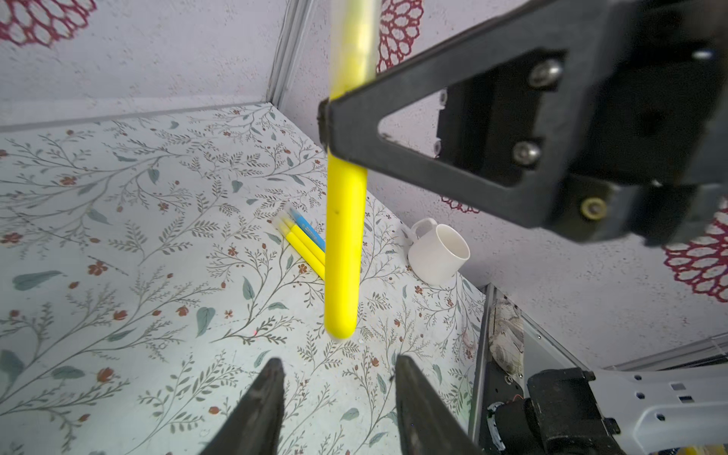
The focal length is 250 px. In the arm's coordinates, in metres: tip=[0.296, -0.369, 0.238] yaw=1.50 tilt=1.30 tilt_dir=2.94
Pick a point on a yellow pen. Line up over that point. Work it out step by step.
Yellow pen: at (345, 236)
Going straight down, the gripper lands at: (244, 453)
Error right in the picture: about -0.019 m (as if seen from straight overhead; perspective puts the point's pixel right of the landing spot)
Error up in the picture: about 0.020 m
Picture right, in the arm's axes = (cos(yaw), sin(yaw)) = (cos(1.50), sin(1.50)) = (0.071, 0.997)
Picture up, in the arm's axes = (-sin(yaw), cos(yaw)) = (-0.997, 0.071)
Move = error right * picture right + error up * picture up = -0.019 * (0.071, 0.997) + 0.020 * (-0.997, 0.071) = (-0.021, -0.018) m
Goal = tip + move = (0.296, -0.369) + (-0.021, -0.018) = (0.275, -0.387) m
Distance to move = sqrt((-0.021)^2 + (-0.018)^2) = 0.028 m
Lined up before moving (within 0.02 m)? 0.028 >= 0.02, so no
